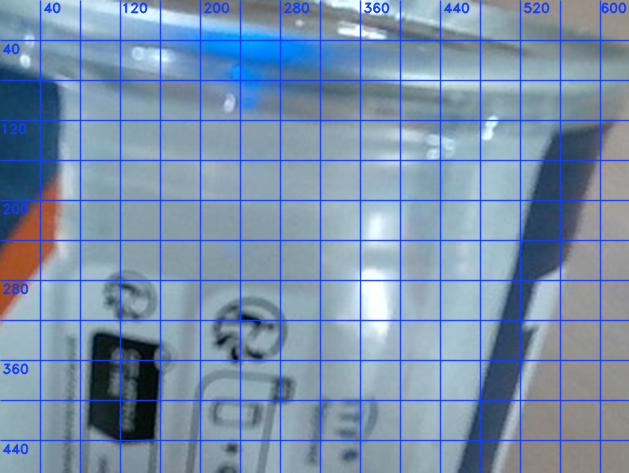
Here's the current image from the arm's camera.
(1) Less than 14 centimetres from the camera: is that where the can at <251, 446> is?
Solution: yes
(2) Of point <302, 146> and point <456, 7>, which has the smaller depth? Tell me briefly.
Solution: Point <302, 146>, I think.
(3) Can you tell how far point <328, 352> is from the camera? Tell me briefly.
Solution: Depth: 7.5 centimetres.
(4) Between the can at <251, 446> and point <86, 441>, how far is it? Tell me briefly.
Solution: 1.6 centimetres or so.
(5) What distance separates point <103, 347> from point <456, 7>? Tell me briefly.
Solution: roughly 12.2 centimetres
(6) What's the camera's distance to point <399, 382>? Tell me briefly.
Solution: The depth is 7.9 centimetres.
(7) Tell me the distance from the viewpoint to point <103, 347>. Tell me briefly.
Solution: Depth: 7.3 centimetres.
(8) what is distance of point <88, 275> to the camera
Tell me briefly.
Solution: It's roughly 7.2 centimetres from the lens.
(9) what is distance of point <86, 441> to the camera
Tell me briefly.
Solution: Somewhere near 7.5 centimetres.
